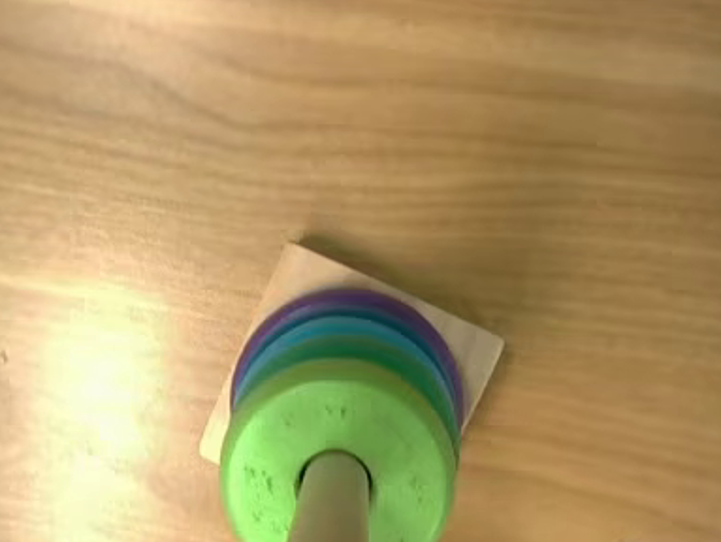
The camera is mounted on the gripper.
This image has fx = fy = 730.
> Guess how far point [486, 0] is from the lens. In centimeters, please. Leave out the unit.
26.9
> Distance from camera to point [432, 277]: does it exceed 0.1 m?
Yep.
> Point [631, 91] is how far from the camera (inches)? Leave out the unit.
10.6
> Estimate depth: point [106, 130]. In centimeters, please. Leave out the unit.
27.2
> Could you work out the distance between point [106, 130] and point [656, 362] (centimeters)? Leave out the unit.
22.1
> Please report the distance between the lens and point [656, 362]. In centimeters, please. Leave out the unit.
27.4
